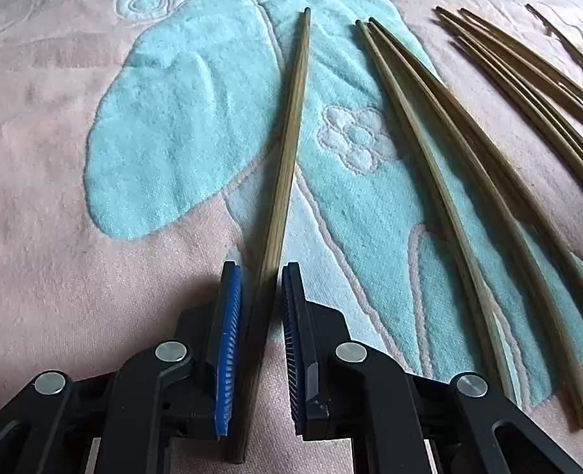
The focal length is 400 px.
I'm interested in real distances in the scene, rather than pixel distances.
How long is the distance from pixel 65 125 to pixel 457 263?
183 mm

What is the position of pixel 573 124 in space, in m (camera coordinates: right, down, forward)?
(0.177, -0.061, 0.193)

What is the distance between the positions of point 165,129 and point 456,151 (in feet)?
0.440

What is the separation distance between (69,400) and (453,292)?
0.126 meters

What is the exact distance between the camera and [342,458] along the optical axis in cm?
10.6

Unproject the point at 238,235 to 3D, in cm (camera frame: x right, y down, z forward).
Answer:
(-1.9, -0.1, 14.2)

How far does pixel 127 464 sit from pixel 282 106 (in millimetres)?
162

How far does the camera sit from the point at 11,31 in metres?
0.203

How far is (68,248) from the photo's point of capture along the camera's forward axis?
131 mm

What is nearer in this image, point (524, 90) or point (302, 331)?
point (302, 331)

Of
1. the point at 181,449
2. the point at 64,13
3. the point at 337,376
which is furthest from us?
the point at 64,13

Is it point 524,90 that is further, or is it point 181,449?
point 524,90

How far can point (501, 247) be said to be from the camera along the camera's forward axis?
147mm

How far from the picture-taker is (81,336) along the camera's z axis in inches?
4.55

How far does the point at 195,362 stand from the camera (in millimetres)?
75

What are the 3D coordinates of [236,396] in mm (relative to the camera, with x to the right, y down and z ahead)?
(-16, 49, 112)

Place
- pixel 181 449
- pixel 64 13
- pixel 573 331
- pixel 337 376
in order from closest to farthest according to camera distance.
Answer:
pixel 337 376 < pixel 181 449 < pixel 573 331 < pixel 64 13

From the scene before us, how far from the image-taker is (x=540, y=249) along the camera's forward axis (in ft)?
0.483

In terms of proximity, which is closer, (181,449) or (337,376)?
(337,376)

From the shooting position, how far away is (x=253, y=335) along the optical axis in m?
0.123

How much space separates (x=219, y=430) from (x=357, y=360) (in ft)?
0.097

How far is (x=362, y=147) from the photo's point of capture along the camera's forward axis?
0.560 ft

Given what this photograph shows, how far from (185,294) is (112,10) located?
21.1 cm
